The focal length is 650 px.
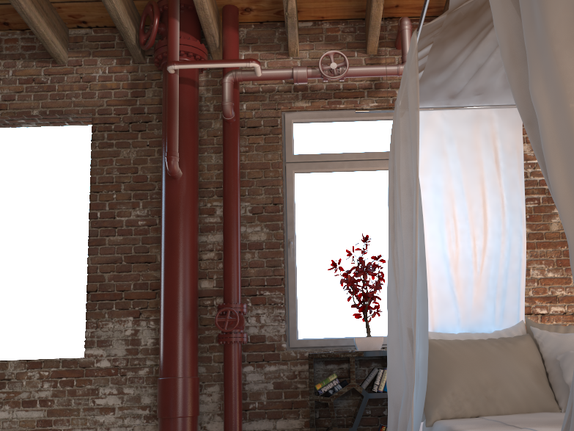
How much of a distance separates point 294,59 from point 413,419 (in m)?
3.30

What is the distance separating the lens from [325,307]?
4.64 m

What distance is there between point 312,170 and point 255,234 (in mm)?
655

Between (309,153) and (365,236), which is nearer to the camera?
(365,236)

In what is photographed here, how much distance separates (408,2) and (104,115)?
2405 millimetres

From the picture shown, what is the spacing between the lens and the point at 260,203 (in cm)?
476

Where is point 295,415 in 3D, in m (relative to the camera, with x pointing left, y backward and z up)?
(-0.06, -4.37, -1.38)

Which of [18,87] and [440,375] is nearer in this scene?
[440,375]

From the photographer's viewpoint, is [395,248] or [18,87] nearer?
[395,248]

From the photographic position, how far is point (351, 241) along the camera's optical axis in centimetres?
475

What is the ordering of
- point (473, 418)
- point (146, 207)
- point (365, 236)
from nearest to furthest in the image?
1. point (473, 418)
2. point (365, 236)
3. point (146, 207)

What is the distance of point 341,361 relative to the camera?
4.44 metres

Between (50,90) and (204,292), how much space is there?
1951mm

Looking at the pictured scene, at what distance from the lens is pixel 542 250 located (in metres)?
4.55

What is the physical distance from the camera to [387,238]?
186 inches

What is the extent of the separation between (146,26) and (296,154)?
1.52 metres

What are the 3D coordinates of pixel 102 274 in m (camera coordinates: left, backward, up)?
(1.31, -4.70, -0.43)

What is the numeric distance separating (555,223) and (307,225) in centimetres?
180

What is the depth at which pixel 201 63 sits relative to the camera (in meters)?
4.44

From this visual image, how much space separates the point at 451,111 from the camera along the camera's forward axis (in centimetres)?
348

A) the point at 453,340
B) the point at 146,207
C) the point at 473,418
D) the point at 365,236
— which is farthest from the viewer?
the point at 146,207

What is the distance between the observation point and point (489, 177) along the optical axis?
3379 millimetres

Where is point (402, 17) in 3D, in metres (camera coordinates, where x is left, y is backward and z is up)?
(-0.82, -4.65, 1.39)
